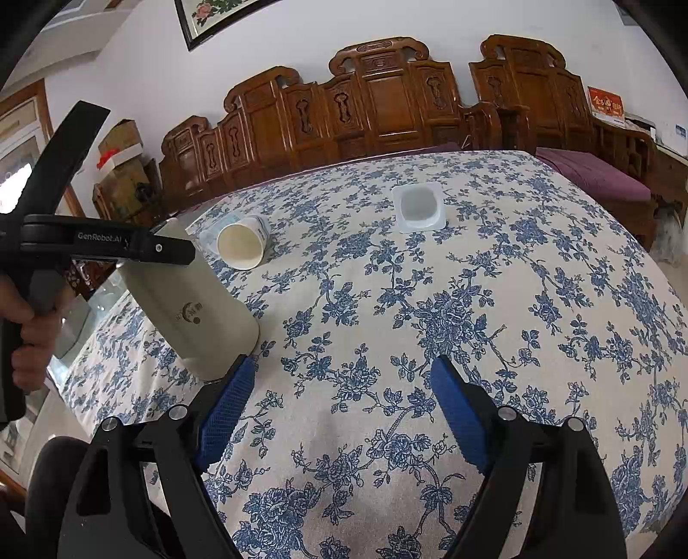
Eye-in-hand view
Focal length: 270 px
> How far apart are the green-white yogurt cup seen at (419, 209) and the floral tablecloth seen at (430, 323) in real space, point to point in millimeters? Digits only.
164
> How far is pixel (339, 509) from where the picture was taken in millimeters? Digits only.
118
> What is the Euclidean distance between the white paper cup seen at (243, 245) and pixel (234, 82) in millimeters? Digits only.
1573
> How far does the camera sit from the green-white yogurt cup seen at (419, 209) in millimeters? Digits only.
312
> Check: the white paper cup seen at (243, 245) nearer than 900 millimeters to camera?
Yes.
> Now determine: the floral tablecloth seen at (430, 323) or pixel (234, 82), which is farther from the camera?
pixel (234, 82)
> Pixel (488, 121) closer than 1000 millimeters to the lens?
Yes.
